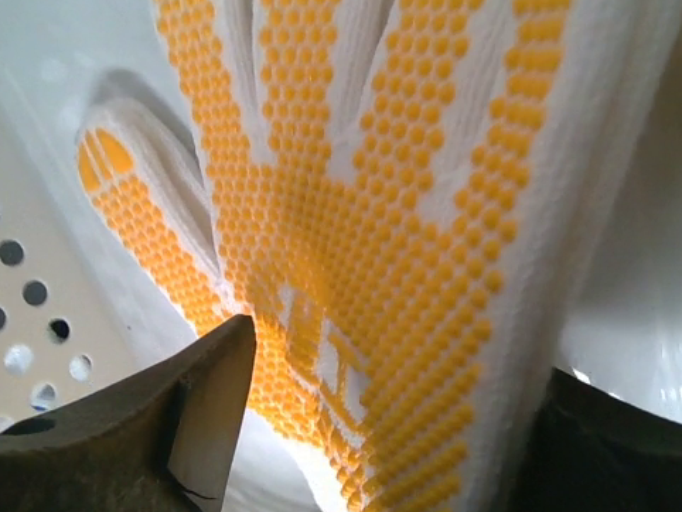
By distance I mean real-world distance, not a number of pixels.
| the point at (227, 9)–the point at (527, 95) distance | 6.7 centimeters |
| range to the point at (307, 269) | 11.8 centimeters |
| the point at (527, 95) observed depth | 7.3 centimeters |
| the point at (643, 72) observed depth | 6.9 centimeters |
